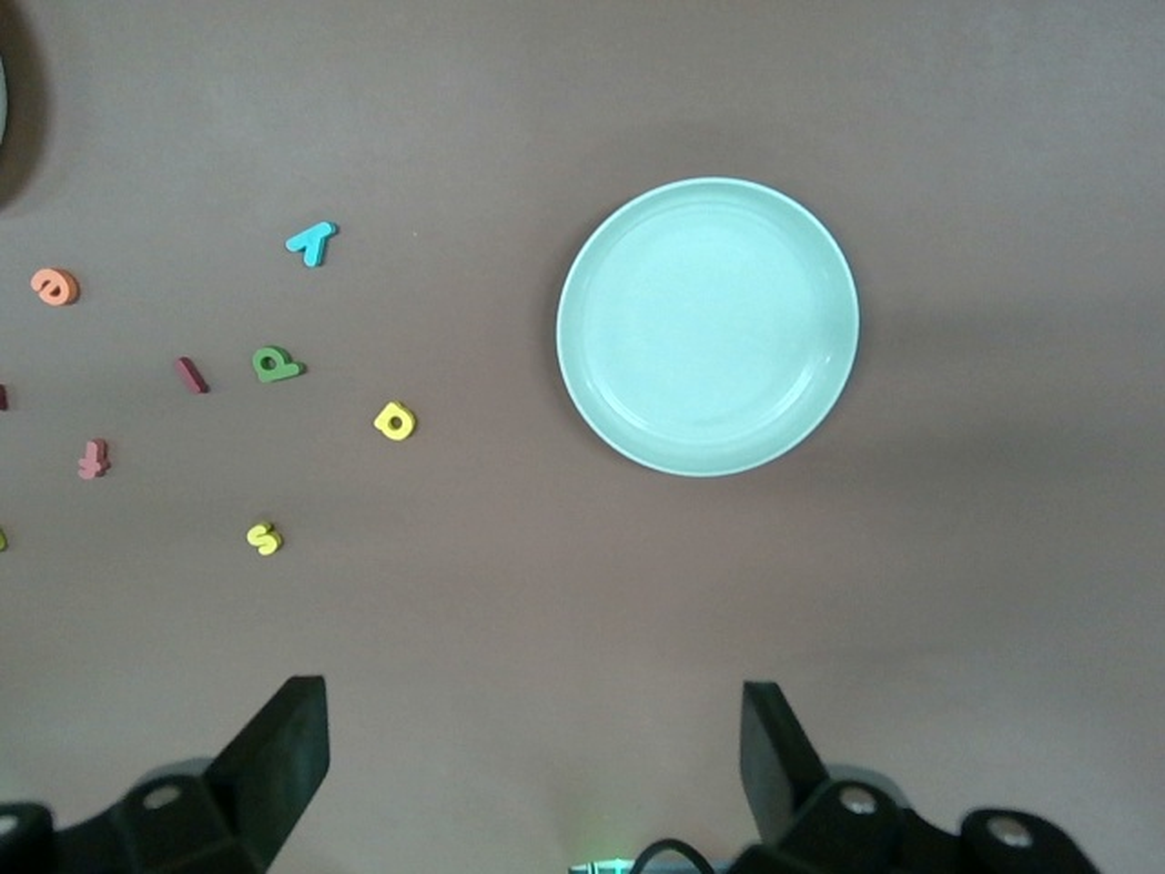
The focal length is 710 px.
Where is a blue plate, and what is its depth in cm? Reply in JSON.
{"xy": [710, 304], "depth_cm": 47.9}
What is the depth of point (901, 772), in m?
0.602
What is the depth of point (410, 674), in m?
0.597
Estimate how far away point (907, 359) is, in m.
0.487
